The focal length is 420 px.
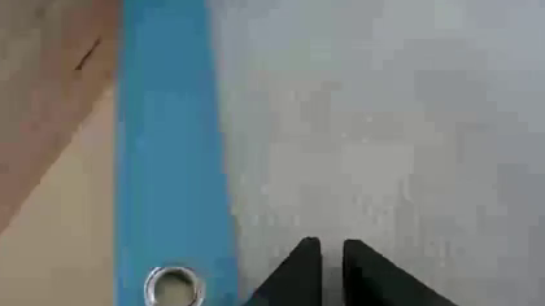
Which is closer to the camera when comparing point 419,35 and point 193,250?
point 193,250

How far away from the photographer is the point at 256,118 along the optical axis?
0.124 m

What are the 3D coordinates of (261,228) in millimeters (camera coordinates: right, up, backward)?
(-3, -20, -108)

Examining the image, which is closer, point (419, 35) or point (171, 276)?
point (171, 276)

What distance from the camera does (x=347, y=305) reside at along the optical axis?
9.9cm

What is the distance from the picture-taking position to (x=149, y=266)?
100 mm

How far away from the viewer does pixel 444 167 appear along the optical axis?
12.2 centimetres

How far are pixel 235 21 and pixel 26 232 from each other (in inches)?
3.42

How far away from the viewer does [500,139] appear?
0.425 feet

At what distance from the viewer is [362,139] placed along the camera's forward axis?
0.405 ft

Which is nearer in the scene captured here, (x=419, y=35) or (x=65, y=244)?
(x=65, y=244)

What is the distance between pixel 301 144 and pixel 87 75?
0.209 ft

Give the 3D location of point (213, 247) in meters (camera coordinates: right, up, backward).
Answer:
(-0.014, -0.023, -0.104)

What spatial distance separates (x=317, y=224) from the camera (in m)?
0.110

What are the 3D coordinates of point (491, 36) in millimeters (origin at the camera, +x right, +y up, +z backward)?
(79, 42, -150)

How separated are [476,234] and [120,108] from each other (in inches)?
4.15

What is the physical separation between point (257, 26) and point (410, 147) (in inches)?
2.48

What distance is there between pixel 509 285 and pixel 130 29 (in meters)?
0.133

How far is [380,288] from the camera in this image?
7.4 cm

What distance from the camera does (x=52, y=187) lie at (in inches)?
4.19
